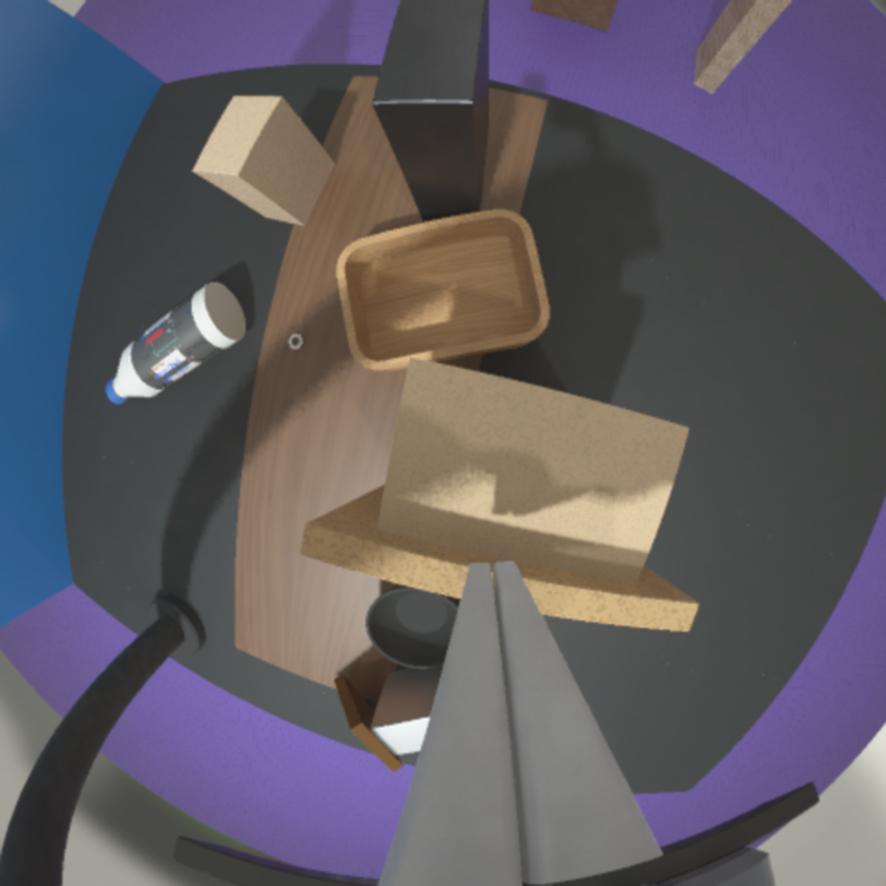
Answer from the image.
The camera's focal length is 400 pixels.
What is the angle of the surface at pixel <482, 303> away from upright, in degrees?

90

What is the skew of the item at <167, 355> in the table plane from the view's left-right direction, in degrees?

21

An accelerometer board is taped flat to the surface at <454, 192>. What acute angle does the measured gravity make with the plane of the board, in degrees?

0

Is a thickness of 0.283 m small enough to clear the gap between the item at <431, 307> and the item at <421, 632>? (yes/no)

no

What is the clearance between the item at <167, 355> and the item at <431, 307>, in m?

0.112

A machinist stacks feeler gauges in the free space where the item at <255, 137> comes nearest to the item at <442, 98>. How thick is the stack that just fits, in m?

0.092

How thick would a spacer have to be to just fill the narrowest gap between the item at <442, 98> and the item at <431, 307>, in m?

0.006

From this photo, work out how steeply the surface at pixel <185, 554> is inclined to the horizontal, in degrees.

0

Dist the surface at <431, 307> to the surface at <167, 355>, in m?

0.241

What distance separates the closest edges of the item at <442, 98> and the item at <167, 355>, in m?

0.189

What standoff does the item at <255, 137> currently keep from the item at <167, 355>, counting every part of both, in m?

0.076

